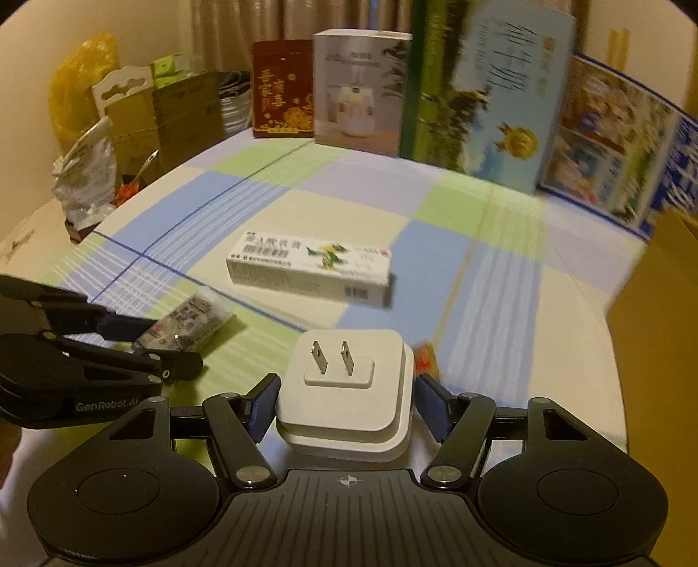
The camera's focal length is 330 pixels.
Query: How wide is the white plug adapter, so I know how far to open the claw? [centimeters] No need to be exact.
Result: Close to 5 centimeters.
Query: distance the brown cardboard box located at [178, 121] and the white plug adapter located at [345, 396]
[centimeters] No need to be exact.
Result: Straight line: 116 centimeters.
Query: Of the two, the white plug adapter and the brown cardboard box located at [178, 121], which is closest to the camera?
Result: The white plug adapter.
